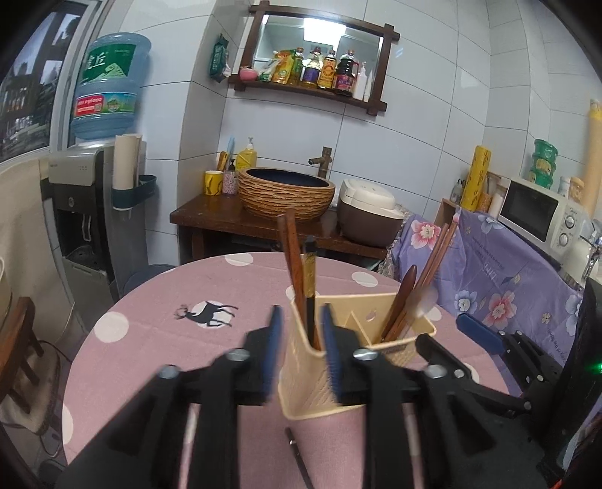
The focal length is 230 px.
I'd like to know the distance between the surface at [268, 417] and the surface at [288, 228].
[A] 47 centimeters
[B] 23 centimeters
[B]
I'd like to know the distance between the surface at [470, 226] and the surface at [384, 409].
[A] 272 centimeters
[B] 413 centimeters
[C] 117 centimeters
[D] 178 centimeters
[C]
I'd like to know the distance between the surface at [485, 319] and the surface at [446, 154].
[A] 19 centimeters
[B] 91 centimeters
[C] 198 centimeters
[D] 42 centimeters
[B]
If I'm looking through this camera, how far away is the surface at [288, 228]?
[A] 11 centimeters
[B] 32 centimeters
[C] 19 centimeters
[C]
Which of these is closer to the viewer: the surface at [384, 409] or the surface at [268, 417]?
[A] the surface at [384, 409]
[B] the surface at [268, 417]
[A]
How far back from the lens is the surface at [293, 418]?
[A] 23 centimeters
[B] 160 centimeters
[C] 44 centimeters
[D] 84 centimeters
[A]
